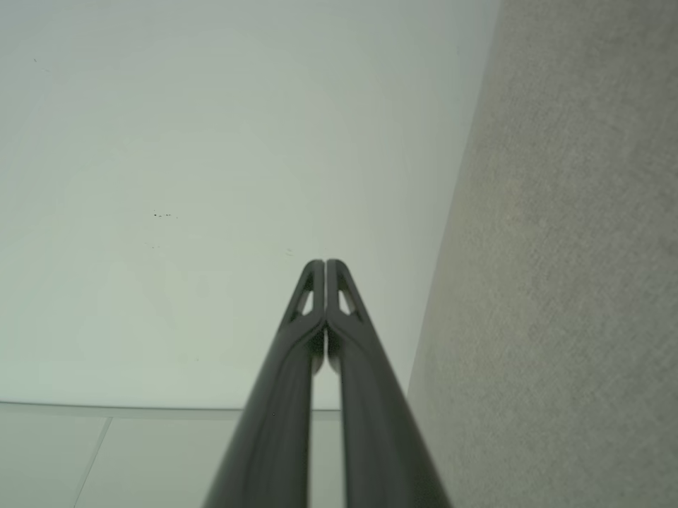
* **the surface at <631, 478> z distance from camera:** 16.8 centimeters
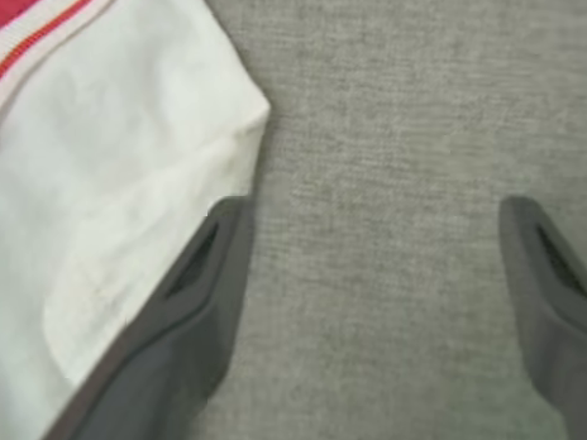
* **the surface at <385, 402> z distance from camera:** 14.1 centimeters
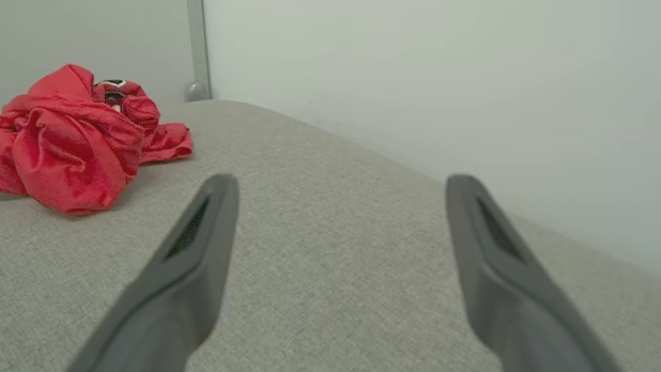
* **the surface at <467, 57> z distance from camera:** 62.9 centimeters
